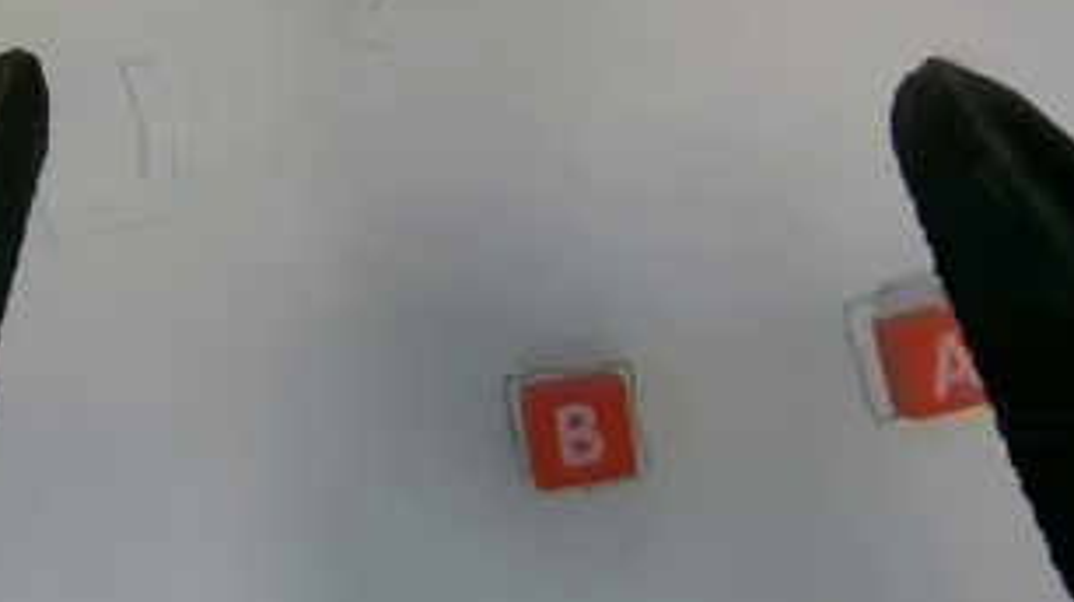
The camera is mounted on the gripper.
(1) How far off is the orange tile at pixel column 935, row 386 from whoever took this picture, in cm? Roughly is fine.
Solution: 33 cm
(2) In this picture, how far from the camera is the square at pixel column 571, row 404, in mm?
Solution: 331 mm
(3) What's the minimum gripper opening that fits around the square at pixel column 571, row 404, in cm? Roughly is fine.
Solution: 3 cm
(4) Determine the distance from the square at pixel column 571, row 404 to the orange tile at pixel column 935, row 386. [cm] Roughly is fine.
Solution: 11 cm
